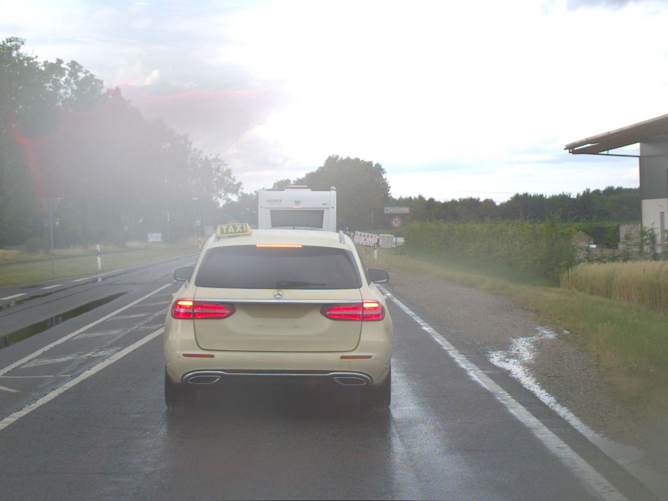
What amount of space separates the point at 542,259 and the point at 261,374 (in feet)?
123

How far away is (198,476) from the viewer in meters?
8.61

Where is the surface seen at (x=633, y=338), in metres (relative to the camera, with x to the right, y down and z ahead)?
(3.57, 1.04, 17.08)

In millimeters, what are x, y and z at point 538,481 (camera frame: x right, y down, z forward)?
(1224, 1369, 8560)

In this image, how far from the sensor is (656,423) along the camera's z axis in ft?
35.1

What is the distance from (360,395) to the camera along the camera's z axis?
10.6m

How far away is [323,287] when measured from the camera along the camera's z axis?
10.7 metres

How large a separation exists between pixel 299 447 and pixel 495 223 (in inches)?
2067

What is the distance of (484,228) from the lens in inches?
2587

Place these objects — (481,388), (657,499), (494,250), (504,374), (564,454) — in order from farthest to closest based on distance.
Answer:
(494,250) > (504,374) > (481,388) > (564,454) > (657,499)

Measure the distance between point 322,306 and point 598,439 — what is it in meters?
2.23

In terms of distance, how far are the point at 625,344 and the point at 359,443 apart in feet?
25.2

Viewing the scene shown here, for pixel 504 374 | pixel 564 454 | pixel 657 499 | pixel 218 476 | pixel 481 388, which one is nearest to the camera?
pixel 657 499

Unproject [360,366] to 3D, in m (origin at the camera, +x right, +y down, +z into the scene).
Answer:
(0.20, 0.85, 10.60)

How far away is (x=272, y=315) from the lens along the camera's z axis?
10.6 metres

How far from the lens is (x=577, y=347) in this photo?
712 inches

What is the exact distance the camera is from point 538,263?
48164 mm

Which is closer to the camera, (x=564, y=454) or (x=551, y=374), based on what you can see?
(x=564, y=454)

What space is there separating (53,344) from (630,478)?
36.4 ft

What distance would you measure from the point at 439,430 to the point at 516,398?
2.06m

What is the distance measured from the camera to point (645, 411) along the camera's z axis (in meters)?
11.3

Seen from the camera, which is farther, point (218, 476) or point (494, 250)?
point (494, 250)

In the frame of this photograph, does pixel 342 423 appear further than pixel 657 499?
Yes
